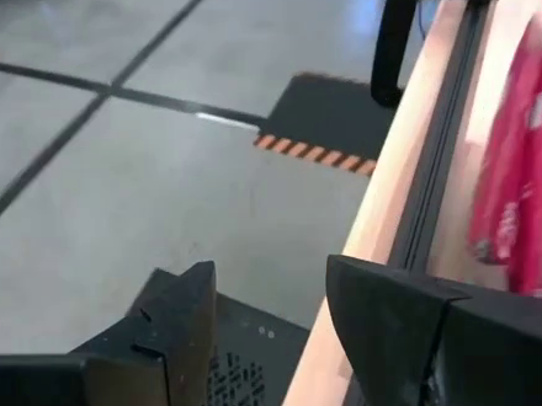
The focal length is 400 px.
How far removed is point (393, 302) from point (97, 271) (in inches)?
47.91

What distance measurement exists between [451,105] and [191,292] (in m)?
0.269

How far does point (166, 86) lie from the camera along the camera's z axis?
171.0cm

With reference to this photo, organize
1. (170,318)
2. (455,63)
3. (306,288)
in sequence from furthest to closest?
(306,288) > (455,63) > (170,318)

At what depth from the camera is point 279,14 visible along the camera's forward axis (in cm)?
203.5

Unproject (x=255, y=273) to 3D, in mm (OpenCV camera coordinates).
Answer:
(-45, 194, 1092)

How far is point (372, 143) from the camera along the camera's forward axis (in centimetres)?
136.5

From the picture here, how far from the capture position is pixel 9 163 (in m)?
1.511

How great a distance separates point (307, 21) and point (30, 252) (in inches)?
62.77

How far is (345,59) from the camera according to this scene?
5.626 feet

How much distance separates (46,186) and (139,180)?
1.225ft

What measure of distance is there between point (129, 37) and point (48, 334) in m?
1.593

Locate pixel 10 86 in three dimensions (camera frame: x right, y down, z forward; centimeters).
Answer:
(-131.0, -58.7, 187.7)

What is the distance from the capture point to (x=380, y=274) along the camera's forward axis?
3.17 inches

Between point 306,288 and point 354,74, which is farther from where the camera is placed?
point 354,74

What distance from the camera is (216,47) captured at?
1888mm

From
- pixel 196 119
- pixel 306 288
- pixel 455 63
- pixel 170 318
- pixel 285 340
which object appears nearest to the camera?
pixel 170 318

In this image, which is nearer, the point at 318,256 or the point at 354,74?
the point at 318,256

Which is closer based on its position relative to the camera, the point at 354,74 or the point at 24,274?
the point at 24,274

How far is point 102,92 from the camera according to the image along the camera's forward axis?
175.0 centimetres

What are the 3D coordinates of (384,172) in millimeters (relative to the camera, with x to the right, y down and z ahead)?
(74, -20, 270)

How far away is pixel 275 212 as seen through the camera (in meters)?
1.231
